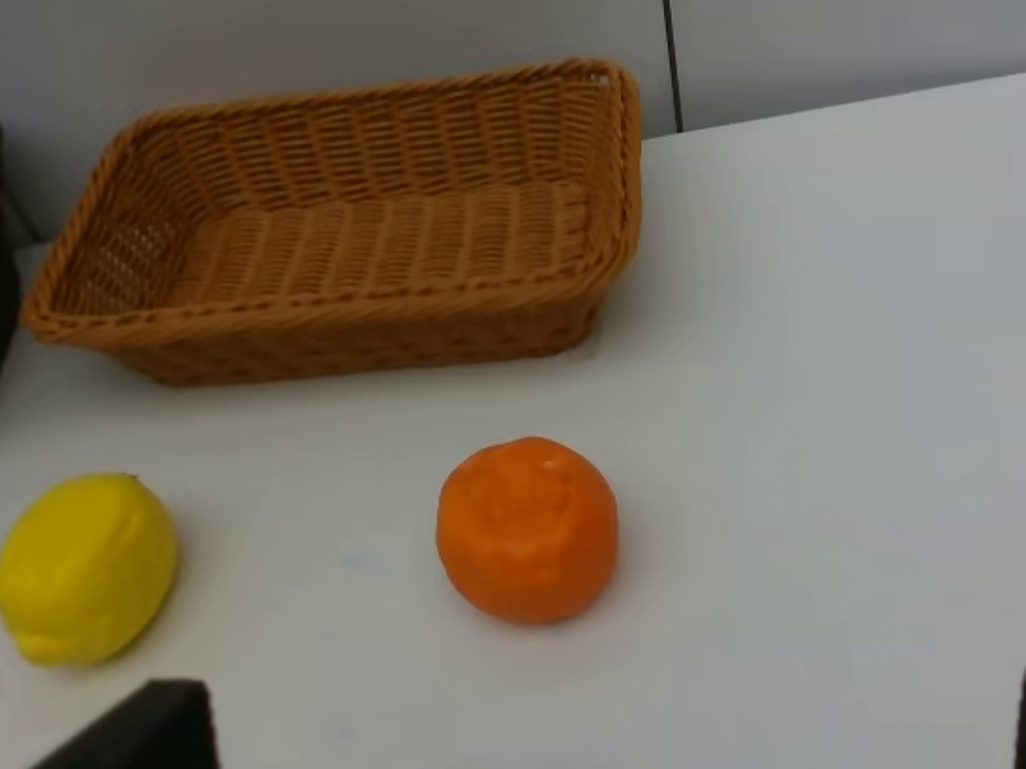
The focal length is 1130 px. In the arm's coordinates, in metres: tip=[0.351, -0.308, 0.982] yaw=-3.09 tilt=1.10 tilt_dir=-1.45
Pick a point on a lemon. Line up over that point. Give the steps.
Lemon: pixel (85, 567)
Going straight down, the gripper lands: below the picture
Offset right in the picture ≈ -0.226 m
Offset up in the picture ≈ 0.193 m
Picture right, in the arm's axes = (cos(yaw), sin(yaw)) = (cos(-3.09), sin(-3.09)) = (-0.999, -0.052)
Picture up, in the arm's axes = (-sin(yaw), cos(yaw)) = (0.052, -0.999)
Move = offset right * picture right + offset up * picture up = -0.226 * (-0.999, -0.052) + 0.193 * (0.052, -0.999) = (0.236, -0.181) m
Goal = tip + move = (0.351, -0.308) + (0.236, -0.181) = (0.587, -0.489) m
Length of the move = sqrt(0.236^2 + (-0.181)^2) = 0.297 m
Lined up before the move (within 0.02 m)? 0.297 >= 0.02, so no
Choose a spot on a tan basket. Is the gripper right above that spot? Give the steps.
Tan basket: pixel (338, 329)
Going straight down, the gripper lands: below the picture
Offset right in the picture ≈ -0.140 m
Offset up in the picture ≈ 0.306 m
Picture right, in the arm's axes = (cos(yaw), sin(yaw)) = (cos(-3.09), sin(-3.09)) = (-0.999, -0.052)
Picture up, in the arm's axes = (-sin(yaw), cos(yaw)) = (0.052, -0.999)
Move = offset right * picture right + offset up * picture up = -0.140 * (-0.999, -0.052) + 0.306 * (0.052, -0.999) = (0.156, -0.298) m
Goal = tip + move = (0.351, -0.308) + (0.156, -0.298) = (0.507, -0.606) m
Length of the move = sqrt(0.156^2 + (-0.298)^2) = 0.336 m
Lined up (within 0.02 m)? 0.336 >= 0.02, so no
